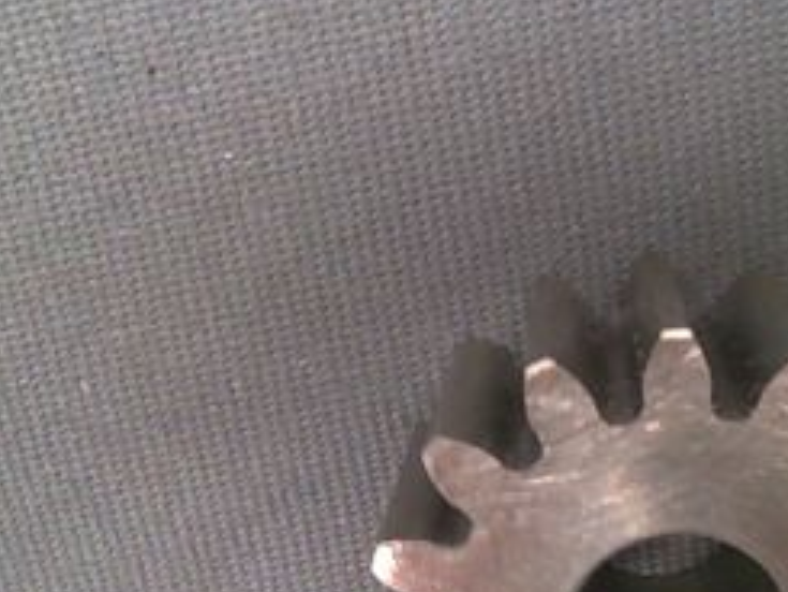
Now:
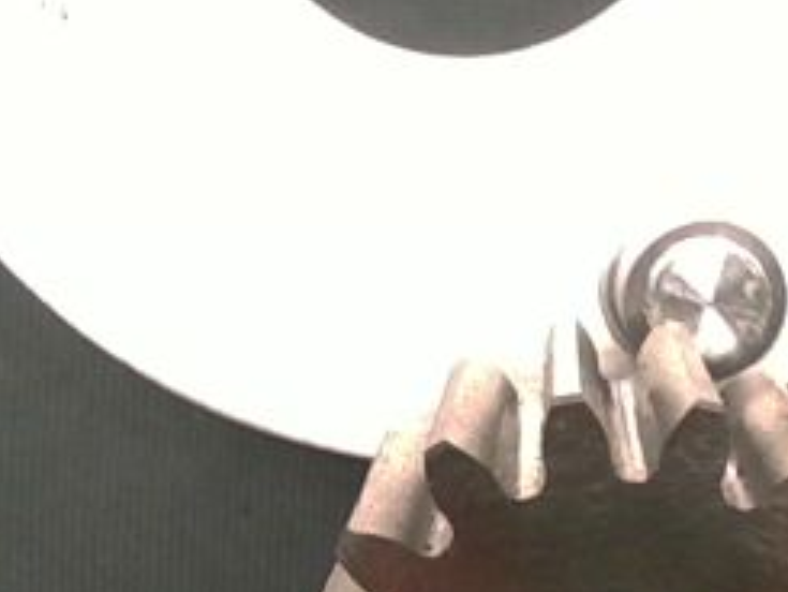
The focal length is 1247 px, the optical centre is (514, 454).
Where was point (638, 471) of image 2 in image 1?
moved
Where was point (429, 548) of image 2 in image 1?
moved
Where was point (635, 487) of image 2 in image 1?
moved
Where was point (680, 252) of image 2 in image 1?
moved
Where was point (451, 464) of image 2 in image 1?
moved
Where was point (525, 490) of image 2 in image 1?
moved
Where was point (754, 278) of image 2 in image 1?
moved
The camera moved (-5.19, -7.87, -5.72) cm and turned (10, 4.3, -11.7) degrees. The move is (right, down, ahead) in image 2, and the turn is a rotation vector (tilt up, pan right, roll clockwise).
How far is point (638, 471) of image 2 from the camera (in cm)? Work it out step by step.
Same point in image 1: it moved, so can't triangulate
Depth by eye ≈ 7.5 cm
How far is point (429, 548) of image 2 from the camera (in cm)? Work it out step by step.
Same point in image 1: it moved, so can't triangulate
Depth by eye ≈ 7.7 cm
